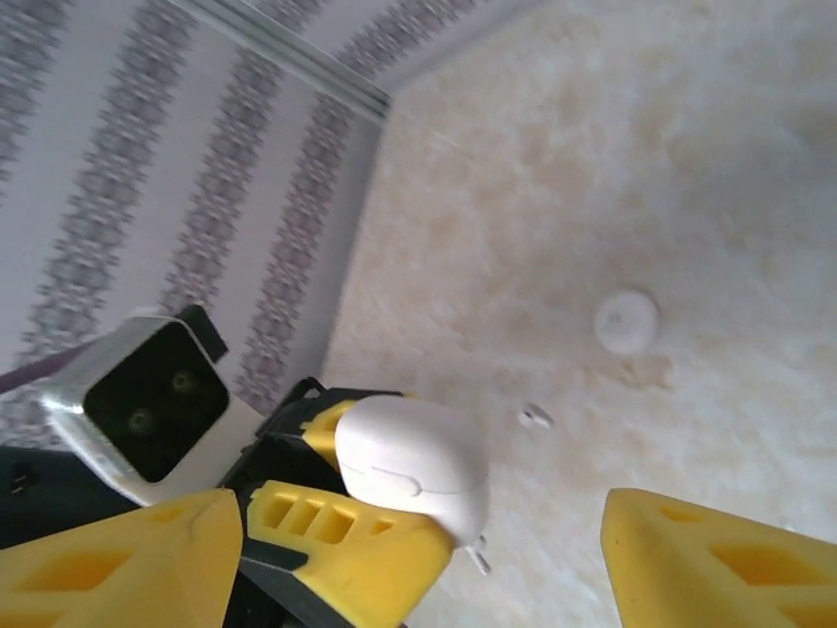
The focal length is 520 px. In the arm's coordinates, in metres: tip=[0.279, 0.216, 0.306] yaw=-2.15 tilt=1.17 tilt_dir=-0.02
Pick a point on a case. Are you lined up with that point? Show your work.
Case: at (412, 461)
Where the gripper would land, going straight down: right of the image
Error right in the image ≈ -0.031 m
Error up in the image ≈ 0.017 m
Image right, in the arm's axes = (cos(yaw), sin(yaw)) = (cos(-2.15), sin(-2.15)) = (-0.547, -0.837)
Image up, in the arm's axes = (-sin(yaw), cos(yaw)) = (0.837, -0.547)
Move = error right × image right + error up × image up = -0.031 × (-0.547, -0.837) + 0.017 × (0.837, -0.547) = (0.031, 0.017) m
New position = tip + move = (0.279, 0.216) + (0.031, 0.017) = (0.310, 0.233) m
Length of the move = √(0.031² + 0.017²) = 0.035 m
Lined up (within 0.02 m)? 0.035 ≥ 0.02, so no
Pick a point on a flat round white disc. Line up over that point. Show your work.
Flat round white disc: at (627, 321)
Where the gripper would land, going straight down: right of the image
Error right in the image ≈ -0.099 m
Error up in the image ≈ 0.160 m
Image right, in the arm's axes = (cos(yaw), sin(yaw)) = (cos(-2.15), sin(-2.15)) = (-0.547, -0.837)
Image up, in the arm's axes = (-sin(yaw), cos(yaw)) = (0.837, -0.547)
Move = error right × image right + error up × image up = -0.099 × (-0.547, -0.837) + 0.160 × (0.837, -0.547) = (0.188, -0.005) m
New position = tip + move = (0.279, 0.216) + (0.188, -0.005) = (0.467, 0.211) m
Length of the move = √(0.188² + (-0.005)²) = 0.188 m
Lined up before moving (within 0.02 m)? 0.188 ≥ 0.02, so no
